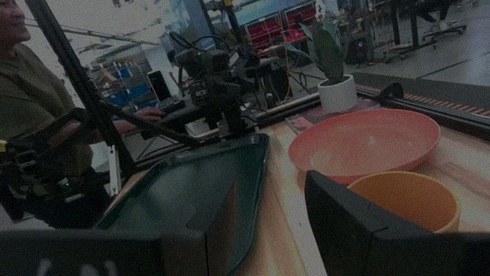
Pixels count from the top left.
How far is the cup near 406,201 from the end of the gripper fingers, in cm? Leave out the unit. 17
